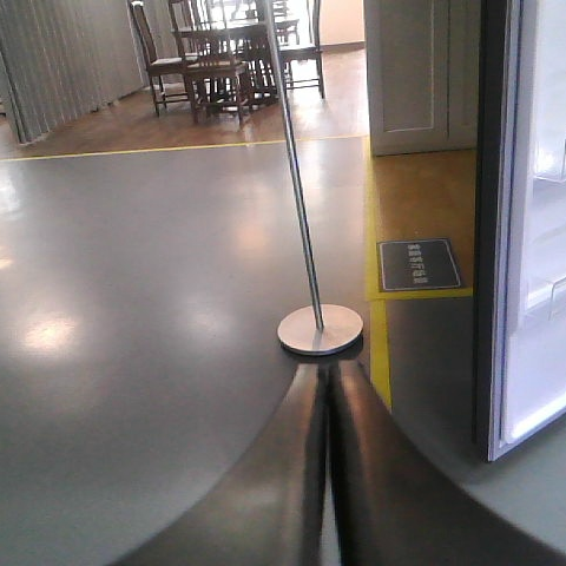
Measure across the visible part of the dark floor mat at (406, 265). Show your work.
Physical span ≈ 29.4 cm
Edge pixels: (378, 267), (455, 263)
Apparent span = √((455 − 378)² + (267 − 263)²) = 77 px
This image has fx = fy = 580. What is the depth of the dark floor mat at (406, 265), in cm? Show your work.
Depth = focal length × physical span / apparent span = 580 × 29.4 / 77 = 221.5 cm
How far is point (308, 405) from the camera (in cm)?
9.2
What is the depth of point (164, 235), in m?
2.821
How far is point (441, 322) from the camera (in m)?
1.832
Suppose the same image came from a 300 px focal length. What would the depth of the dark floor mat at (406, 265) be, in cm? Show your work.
Depth = focal length × physical span / apparent span = 300 × 29.4 / 77 = 114.5 cm
